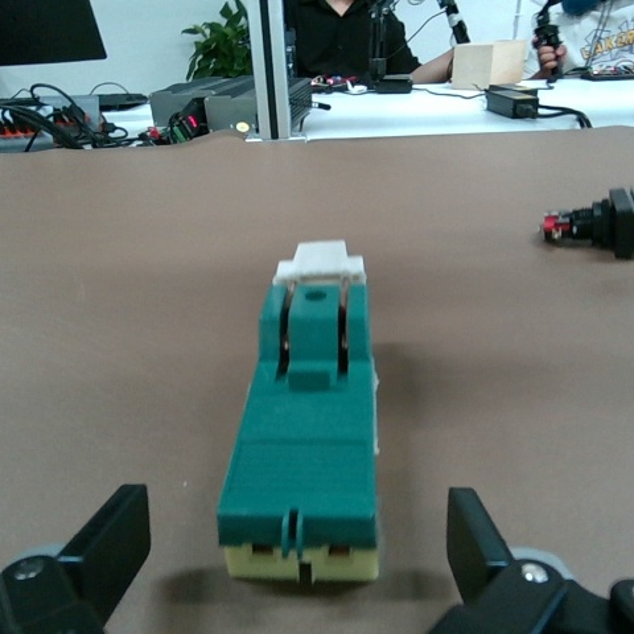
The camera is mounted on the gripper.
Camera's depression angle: 30°
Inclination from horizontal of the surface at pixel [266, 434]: 1°
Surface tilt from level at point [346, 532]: 83°
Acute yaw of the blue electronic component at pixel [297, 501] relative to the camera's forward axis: 6°
